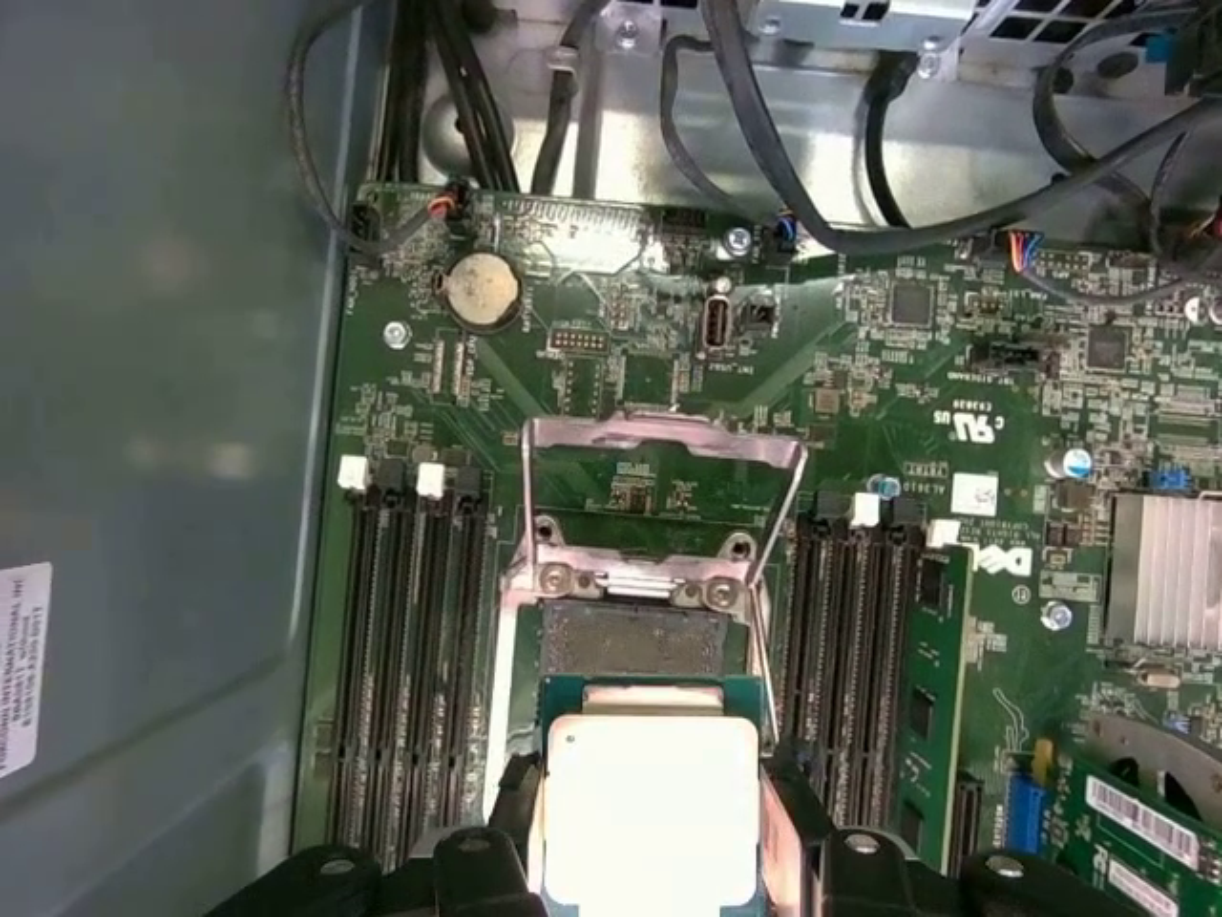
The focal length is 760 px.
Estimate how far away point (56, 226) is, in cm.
10.8
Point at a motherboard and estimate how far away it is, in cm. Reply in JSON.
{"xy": [625, 373], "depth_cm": 21.8}
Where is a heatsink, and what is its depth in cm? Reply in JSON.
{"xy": [1165, 591], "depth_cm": 20.7}
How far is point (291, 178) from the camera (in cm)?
18.3
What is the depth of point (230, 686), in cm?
17.4
